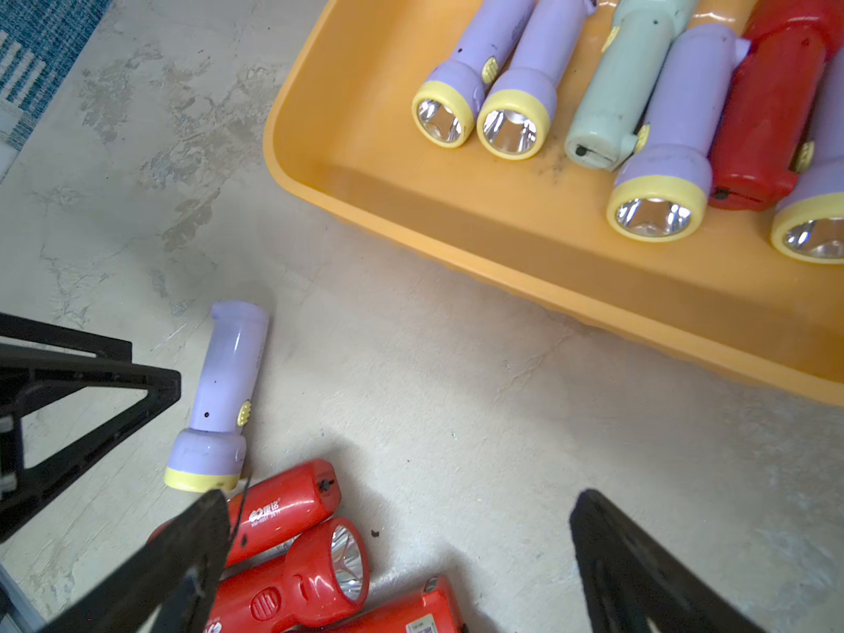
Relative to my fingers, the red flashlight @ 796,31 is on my right.
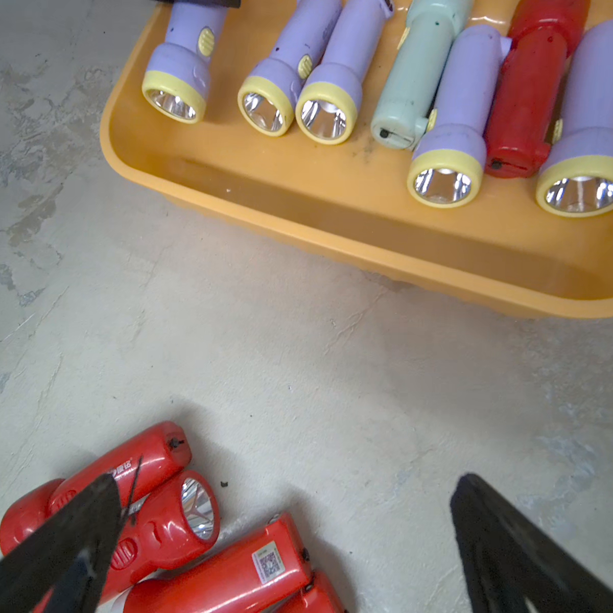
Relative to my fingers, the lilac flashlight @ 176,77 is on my left.
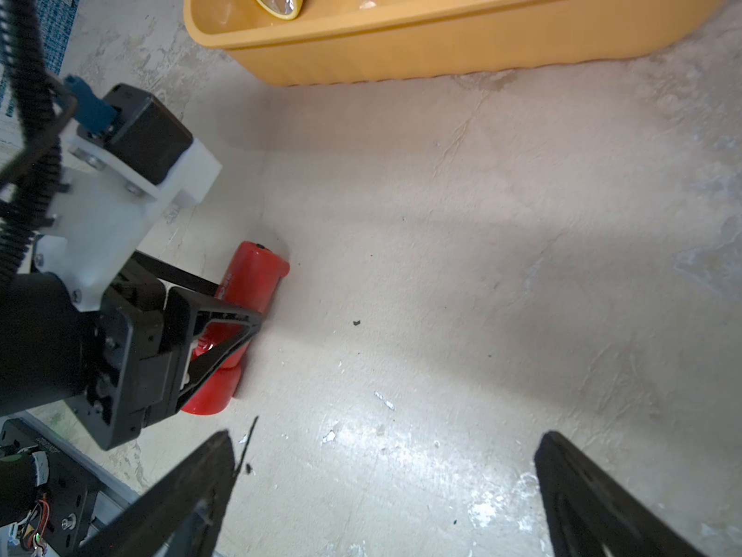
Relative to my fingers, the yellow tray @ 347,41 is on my left.
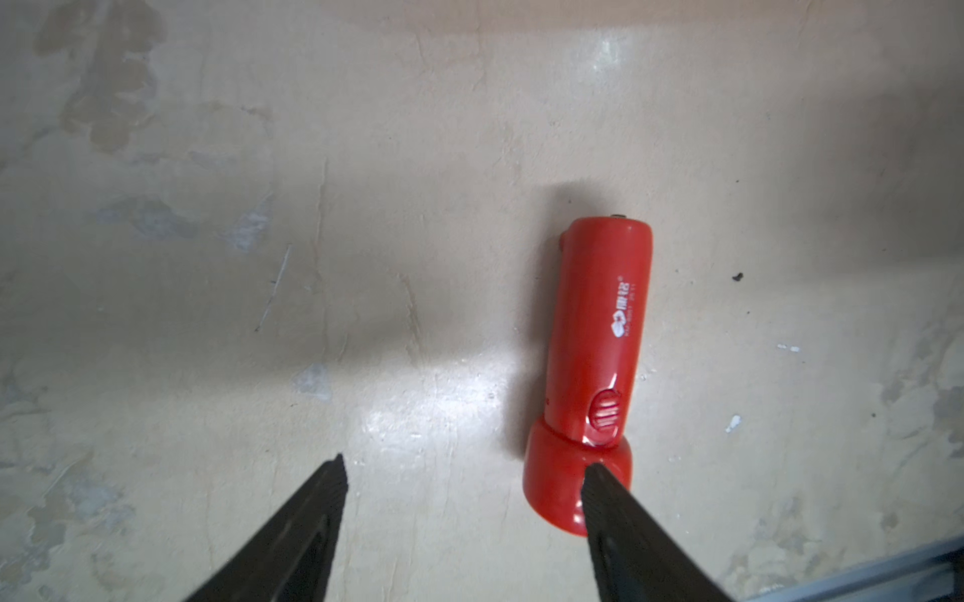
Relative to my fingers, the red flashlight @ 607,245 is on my right.
